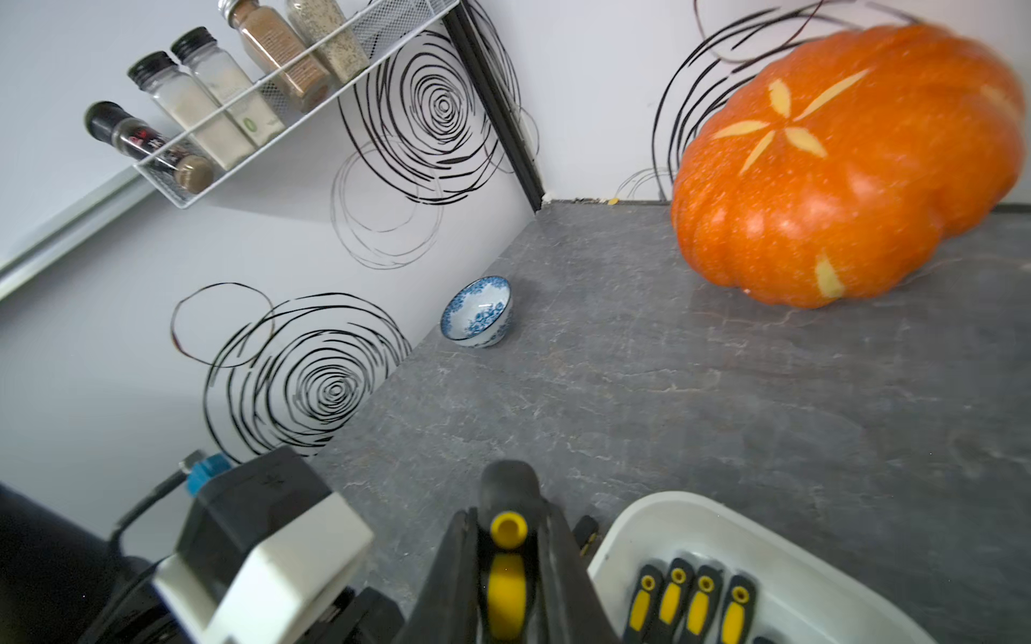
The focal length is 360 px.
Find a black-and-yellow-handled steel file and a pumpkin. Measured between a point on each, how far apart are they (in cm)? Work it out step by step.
Black-and-yellow-handled steel file: at (650, 580), depth ~ 25.7 cm
Pumpkin: at (861, 155), depth ~ 25.0 cm
Difference in the image plane ~ 31.5 cm
Depth difference = 25.7 - 25.0 = 0.7 cm
Distance = sqrt(difference in the image plane**2 + depth difference**2) = sqrt(31.5**2 + 0.7**2) = 31.5 cm
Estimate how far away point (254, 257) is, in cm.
52.2
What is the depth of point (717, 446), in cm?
30.5
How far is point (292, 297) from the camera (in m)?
0.563
